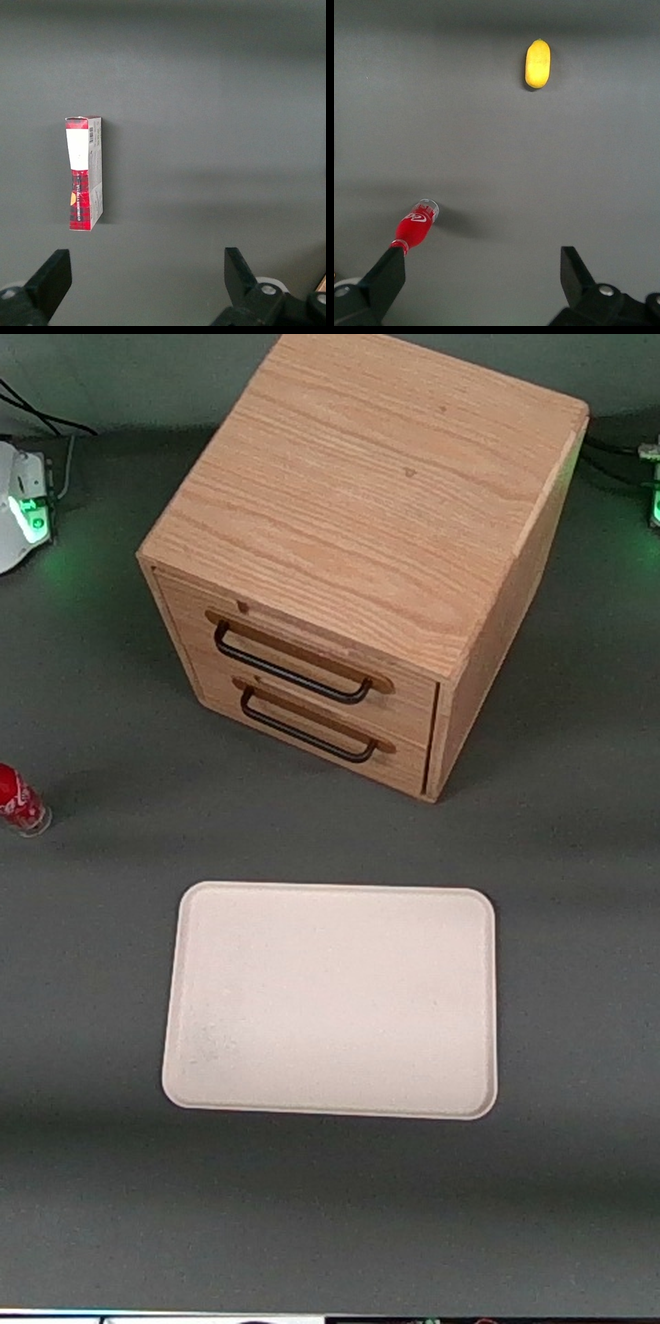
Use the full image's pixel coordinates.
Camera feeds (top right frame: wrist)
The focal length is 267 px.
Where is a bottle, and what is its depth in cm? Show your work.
Location: (414, 226)
Edge pixels: (402, 219), (427, 232)
Apparent size = √((427 − 402)² + (232 − 219)²) = 28 px
Actual size ≈ 5.1 cm
Depth = focal length × actual size / apparent size = 267 × 5.1 / 28 = 48.6 cm
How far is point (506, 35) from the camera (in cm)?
52.6
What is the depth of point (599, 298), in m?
0.09
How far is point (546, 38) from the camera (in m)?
0.53
